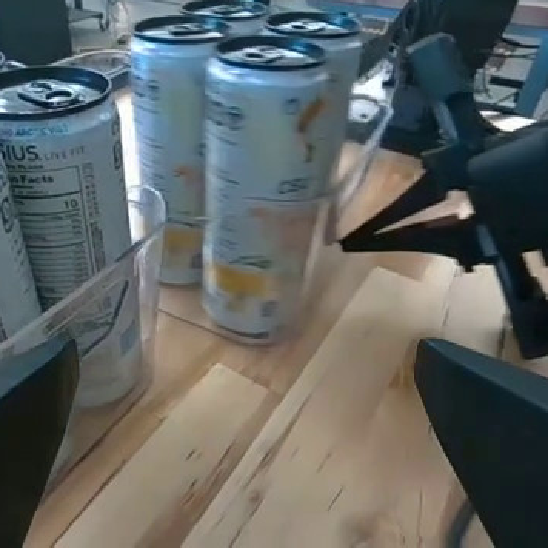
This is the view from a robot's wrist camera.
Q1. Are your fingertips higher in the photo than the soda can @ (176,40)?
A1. No.

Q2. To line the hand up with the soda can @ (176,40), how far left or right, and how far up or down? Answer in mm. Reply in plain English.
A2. Needs 26 mm left and 79 mm up to point at the soda can @ (176,40).

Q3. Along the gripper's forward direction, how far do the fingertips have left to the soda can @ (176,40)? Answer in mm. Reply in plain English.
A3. 160 mm ahead.

